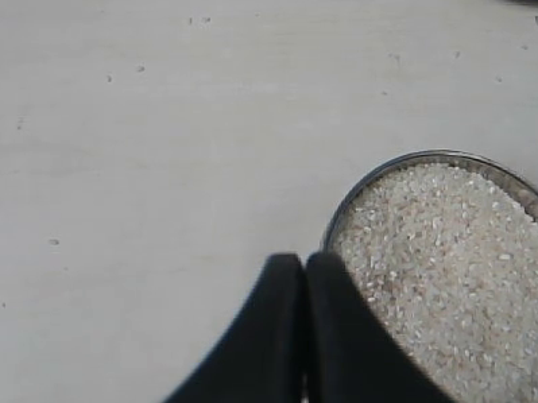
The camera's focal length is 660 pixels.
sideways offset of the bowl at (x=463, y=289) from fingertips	83 mm right
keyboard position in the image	Can't see any keyboard
